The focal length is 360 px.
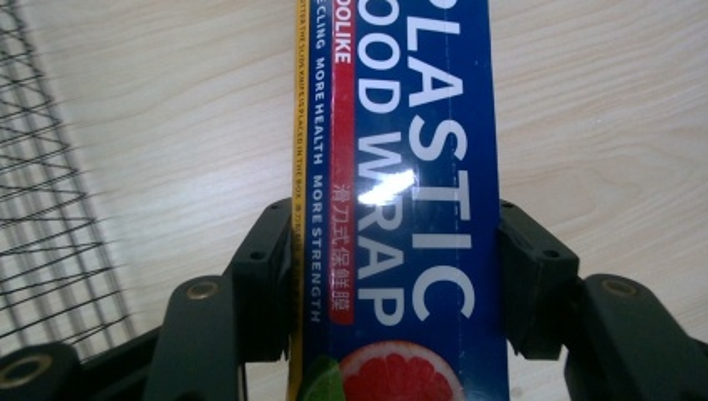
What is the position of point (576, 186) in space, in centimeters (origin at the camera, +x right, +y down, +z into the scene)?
(12.6, -0.8, 20.5)

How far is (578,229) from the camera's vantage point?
0.670ft

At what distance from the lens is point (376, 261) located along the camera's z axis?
0.08m

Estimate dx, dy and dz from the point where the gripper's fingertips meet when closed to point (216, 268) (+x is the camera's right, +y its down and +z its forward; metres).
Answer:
(-0.081, 0.027, 0.074)

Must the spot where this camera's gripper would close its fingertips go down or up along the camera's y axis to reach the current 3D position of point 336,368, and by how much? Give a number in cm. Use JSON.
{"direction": "down", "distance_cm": 2.6}

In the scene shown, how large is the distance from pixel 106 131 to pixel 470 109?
18.3 centimetres

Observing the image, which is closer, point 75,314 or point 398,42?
point 398,42

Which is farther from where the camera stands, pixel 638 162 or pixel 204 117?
pixel 638 162

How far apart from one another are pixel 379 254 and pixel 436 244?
0.01m

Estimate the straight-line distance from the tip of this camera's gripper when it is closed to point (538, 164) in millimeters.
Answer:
133

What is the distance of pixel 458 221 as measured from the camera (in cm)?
8.1

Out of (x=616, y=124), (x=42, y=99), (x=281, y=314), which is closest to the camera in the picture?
(x=281, y=314)

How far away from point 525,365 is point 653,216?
114 mm

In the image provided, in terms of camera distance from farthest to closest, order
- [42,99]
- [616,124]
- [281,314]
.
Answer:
[616,124] > [42,99] > [281,314]

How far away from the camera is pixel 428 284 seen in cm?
7.8

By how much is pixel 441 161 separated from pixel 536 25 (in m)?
0.17

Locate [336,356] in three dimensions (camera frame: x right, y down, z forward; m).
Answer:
(-0.004, 0.031, 0.073)

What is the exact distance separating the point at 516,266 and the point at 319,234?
4.2cm

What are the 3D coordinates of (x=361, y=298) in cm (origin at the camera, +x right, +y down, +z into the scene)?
(0.1, 2.0, 7.5)

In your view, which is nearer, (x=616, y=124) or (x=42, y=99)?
(x=42, y=99)

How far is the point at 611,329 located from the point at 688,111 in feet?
0.76

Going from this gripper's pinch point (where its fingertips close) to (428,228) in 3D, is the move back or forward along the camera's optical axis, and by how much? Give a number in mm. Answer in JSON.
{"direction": "back", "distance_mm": 33}

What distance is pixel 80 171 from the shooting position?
18.3 centimetres

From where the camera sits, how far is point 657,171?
0.21 meters

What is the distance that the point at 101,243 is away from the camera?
0.601ft

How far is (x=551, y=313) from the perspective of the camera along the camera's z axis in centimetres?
7.2

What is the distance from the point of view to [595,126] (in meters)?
0.21
